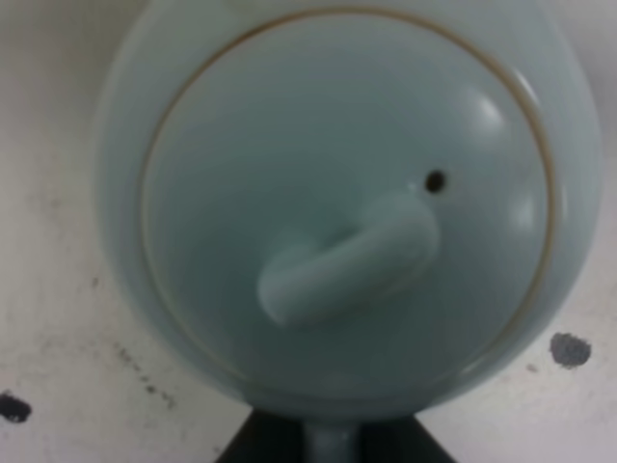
Euclidean distance pixel column 151, row 361 to pixel column 19, row 283 (cm): 4
distance between pixel column 52, row 376 and pixel column 99, row 56 (cm): 9
pixel column 75, row 287 depth value (cm): 16
pixel column 151, row 361 distance to camera (cm): 16
depth reading for pixel column 137, row 413 (cm): 17
